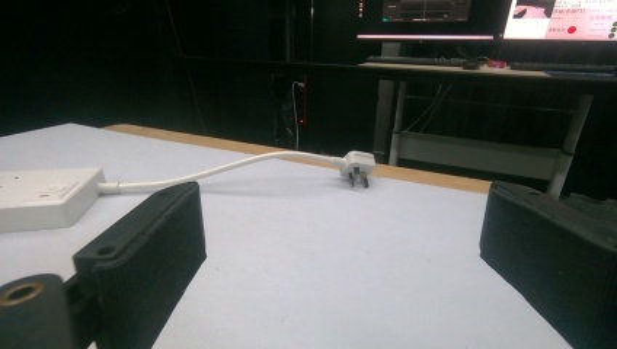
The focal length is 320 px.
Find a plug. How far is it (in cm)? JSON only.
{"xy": [357, 166], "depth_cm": 36.3}
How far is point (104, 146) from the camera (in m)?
0.49
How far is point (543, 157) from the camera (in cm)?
152.1
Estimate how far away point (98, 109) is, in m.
1.33
